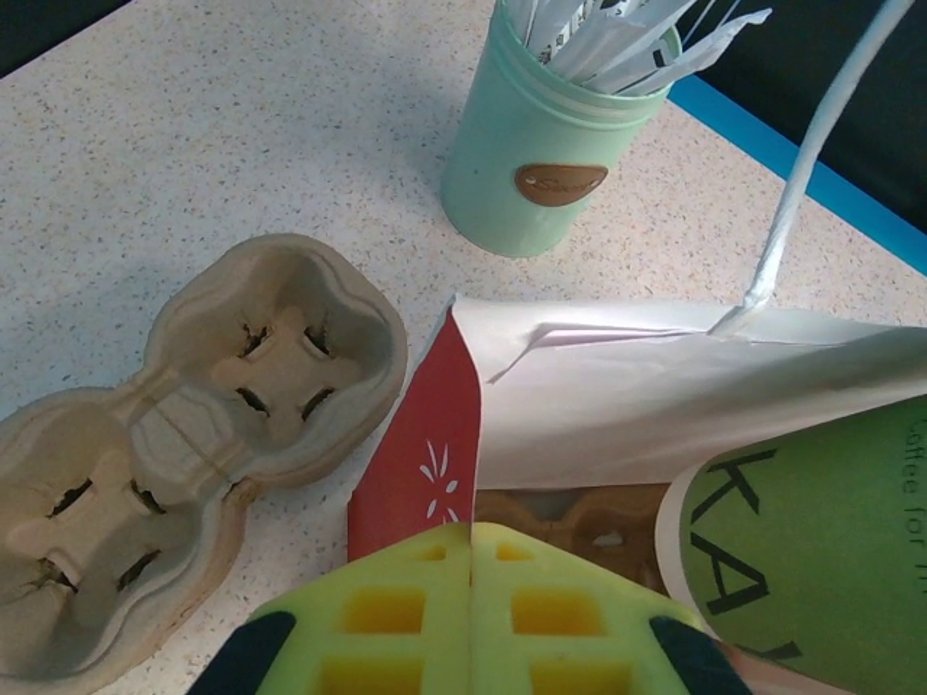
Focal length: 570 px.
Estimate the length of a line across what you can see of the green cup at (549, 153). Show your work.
Actual size ≈ 9.5 cm
Edges: (464, 108), (601, 181)
Apparent size = sqrt((601 - 464)^2 + (181 - 108)^2) = 155 px
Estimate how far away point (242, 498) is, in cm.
24.6
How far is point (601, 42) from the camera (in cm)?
23.8
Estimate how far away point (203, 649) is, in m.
0.286
